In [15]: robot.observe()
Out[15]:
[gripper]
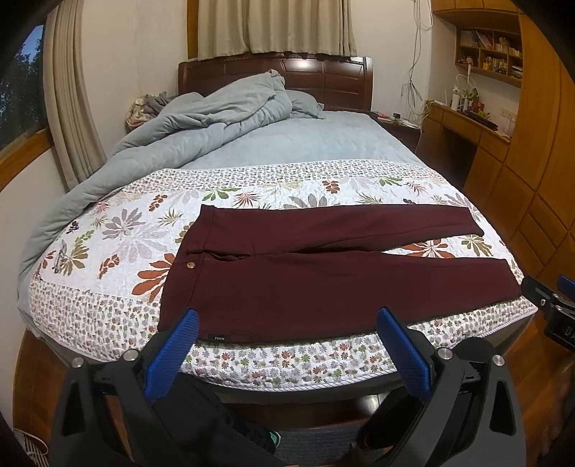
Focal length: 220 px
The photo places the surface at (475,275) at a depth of 42.0 cm.
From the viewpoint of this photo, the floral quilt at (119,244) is 50.2 cm away.
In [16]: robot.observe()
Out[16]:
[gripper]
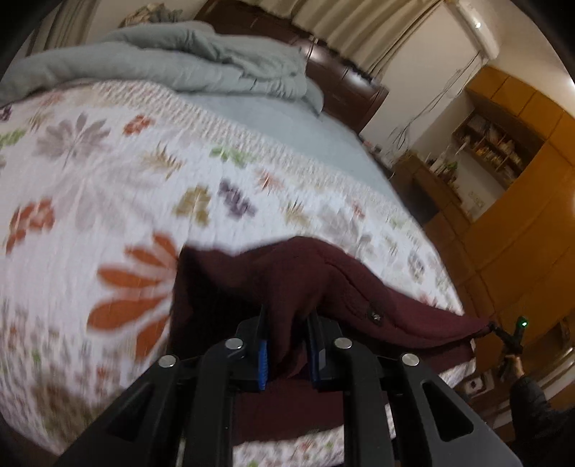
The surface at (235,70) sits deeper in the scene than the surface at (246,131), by 11.1 cm.
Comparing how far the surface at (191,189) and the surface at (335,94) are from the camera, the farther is the surface at (335,94).
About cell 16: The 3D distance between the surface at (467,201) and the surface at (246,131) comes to 260.6 cm.
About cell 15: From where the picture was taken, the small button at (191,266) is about 46.1 cm away.
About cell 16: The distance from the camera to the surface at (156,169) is 28.8 cm.
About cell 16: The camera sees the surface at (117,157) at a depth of 24.7 cm.
